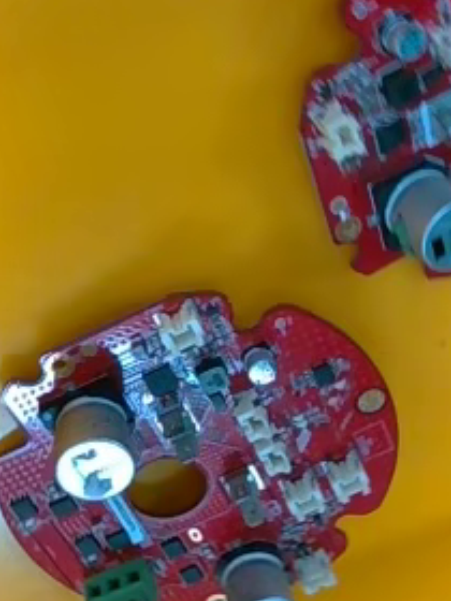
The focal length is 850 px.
The round red circuit board near (x=196, y=460) is how far from the camera? Tell me briefly. The camera is 0.192 m from the round red circuit board near (x=196, y=460).
What depth would a depth sensor at the camera report for the surface at (x=351, y=211)? Tell me briefly. Its depth is about 0.178 m.
Tell me how far into the scene the surface at (x=351, y=533) sits, measured from the camera. Tell me briefly. About 0.233 m from the camera.
